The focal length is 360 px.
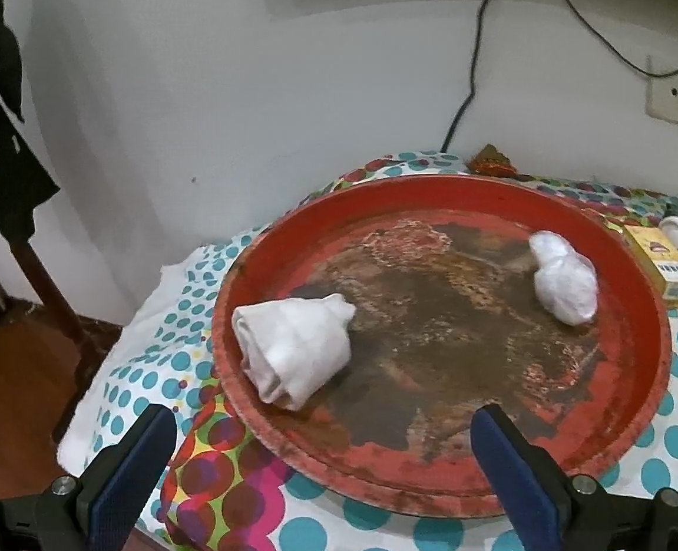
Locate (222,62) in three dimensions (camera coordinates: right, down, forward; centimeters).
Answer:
(-17.3, -33.2, 47.1)

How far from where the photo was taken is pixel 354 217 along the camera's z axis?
0.370 meters

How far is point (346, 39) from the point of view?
409 mm

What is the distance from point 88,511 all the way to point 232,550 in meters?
0.126

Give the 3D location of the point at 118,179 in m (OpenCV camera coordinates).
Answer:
(-0.492, -0.227, 0.690)

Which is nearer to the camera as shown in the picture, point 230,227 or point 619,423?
point 619,423

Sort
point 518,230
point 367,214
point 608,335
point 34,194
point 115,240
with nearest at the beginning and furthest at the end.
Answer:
1. point 608,335
2. point 518,230
3. point 367,214
4. point 34,194
5. point 115,240

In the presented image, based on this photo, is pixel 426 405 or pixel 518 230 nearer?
pixel 426 405

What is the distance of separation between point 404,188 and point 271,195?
0.301 m

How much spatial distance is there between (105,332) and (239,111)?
42.20 inches

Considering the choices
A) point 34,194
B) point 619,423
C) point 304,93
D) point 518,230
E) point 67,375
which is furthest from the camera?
point 67,375

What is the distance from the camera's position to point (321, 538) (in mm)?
142

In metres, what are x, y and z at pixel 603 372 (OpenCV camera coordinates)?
(0.176, 0.059, 0.187)

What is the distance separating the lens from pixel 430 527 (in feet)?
0.458

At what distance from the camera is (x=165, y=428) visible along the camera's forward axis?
0.092 meters

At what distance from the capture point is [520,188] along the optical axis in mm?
323

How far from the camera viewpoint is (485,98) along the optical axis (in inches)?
15.85

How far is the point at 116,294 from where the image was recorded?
100.4 centimetres

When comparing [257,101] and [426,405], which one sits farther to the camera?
[257,101]

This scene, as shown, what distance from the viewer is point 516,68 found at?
36.3 cm

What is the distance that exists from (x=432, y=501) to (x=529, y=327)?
0.159 m

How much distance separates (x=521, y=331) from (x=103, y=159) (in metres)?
0.845

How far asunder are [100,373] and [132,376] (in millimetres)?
121
